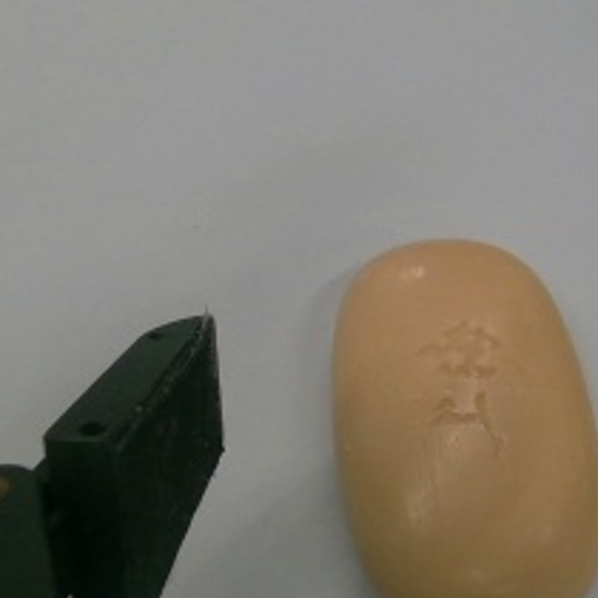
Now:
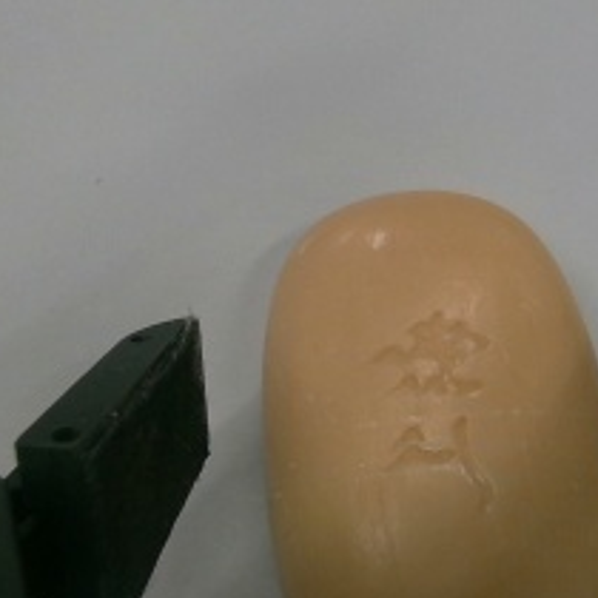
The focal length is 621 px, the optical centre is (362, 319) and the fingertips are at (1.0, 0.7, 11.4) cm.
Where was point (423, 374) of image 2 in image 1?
[454, 363]
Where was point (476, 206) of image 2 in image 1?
[491, 251]
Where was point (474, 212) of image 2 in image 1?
[489, 253]
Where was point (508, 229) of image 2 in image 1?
[514, 266]
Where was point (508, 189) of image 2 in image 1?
[513, 241]
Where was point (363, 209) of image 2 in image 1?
[405, 251]
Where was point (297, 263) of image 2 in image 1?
[357, 288]
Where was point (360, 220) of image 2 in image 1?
[404, 258]
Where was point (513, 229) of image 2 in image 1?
[518, 267]
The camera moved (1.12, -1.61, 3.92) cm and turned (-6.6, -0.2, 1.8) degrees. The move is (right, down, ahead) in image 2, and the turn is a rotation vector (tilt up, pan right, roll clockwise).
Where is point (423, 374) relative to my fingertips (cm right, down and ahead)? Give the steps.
Match in image 1: (454, 363)
Lens distortion: small
Corrected for the turn = (454, 363) rotated by (6.6, 0.2, -1.8) degrees = (456, 288)
Parallax in y = 288 - 374 = -86 px
Pixels from centre = 288 - 319 = -31 px
Depth = (focal length * move down - pixels from centre * move ahead) / parallax = (621 * (-1.61) - (-31) * 3.92) / (-86) = (-999.81 - (-121.52)) / (-86) = -878.29 / (-86) = 10.2 cm
Right of the camera = (x - centre x) * depth / focal length = (423 - 362) * 10.2 / 621 = 1.0 cm
Down from the camera = (y - centre y) * depth / focal length = (374 - 319) * 10.2 / 621 = 0.9 cm
Offset = (right, down, depth) - fingertips = (1.0, 0.9, 10.2) - (1.0, 0.7, 11.4) = (0.0, 0.2, -1.2) cm
Would the fingertips close on that exact spot? yes
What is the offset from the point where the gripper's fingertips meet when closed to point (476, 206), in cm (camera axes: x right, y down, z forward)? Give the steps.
Match in image 1: (491, 251)
Lens distortion: small
Corrected for the turn = (491, 251) rotated by (6.6, 0.2, -1.8) degrees = (492, 173)
Parallax in y = 173 - 206 = -33 px
Pixels from centre = 173 - 319 = -146 px
Depth = (focal length * move down - pixels from centre * move ahead) / parallax = (621 * (-1.61) - (-146) * 3.92) / (-33) = (-999.81 - (-572.32)) / (-33) = -427.49 / (-33) = 13.0 cm
Right of the camera = (x - centre x) * depth / focal length = (476 - 362) * 13.0 / 621 = 2.4 cm
Down from the camera = (y - centre y) * depth / focal length = (206 - 319) * 13.0 / 621 = -2.4 cm
Offset = (right, down, depth) - fingertips = (2.4, -2.4, 13.0) - (1.0, 0.7, 11.4) = (1.4, -3.1, 1.6) cm
Would the fingertips close on that exact spot? no
